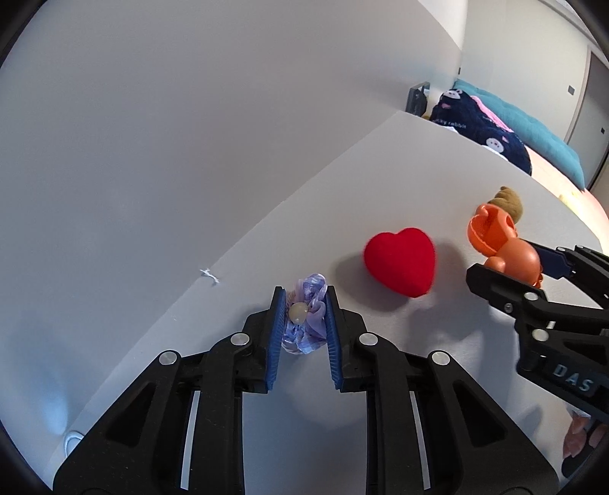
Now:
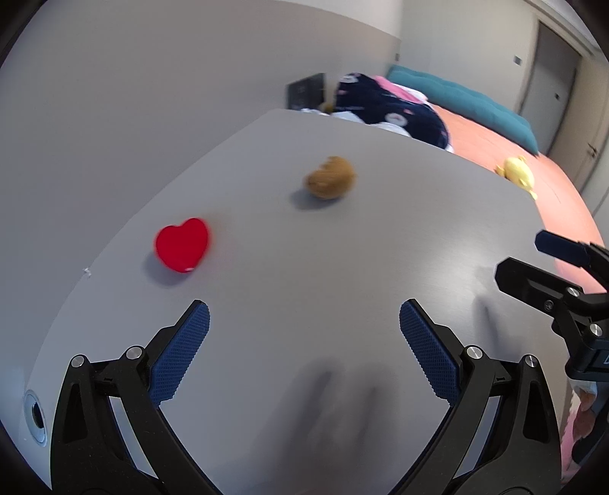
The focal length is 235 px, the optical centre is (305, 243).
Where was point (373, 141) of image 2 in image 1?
[501, 170]
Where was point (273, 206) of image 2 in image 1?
[461, 226]
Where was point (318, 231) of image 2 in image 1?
hidden
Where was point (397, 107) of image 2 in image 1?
[495, 133]
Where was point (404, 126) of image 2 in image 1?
[501, 152]
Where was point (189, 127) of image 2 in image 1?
[351, 108]
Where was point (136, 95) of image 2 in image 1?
[320, 44]
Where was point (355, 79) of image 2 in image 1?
[458, 95]
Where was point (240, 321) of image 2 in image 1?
[469, 353]
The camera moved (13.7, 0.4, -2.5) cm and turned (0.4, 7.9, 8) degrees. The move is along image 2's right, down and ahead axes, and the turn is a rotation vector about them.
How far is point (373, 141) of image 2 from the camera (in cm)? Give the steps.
Same point in image 1: (501, 170)
Lens distortion: too large to triangulate
Depth ≈ 30.2 cm
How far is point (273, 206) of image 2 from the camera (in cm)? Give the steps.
Same point in image 1: (461, 226)
Lens distortion: too large to triangulate
Depth ≈ 21.2 cm
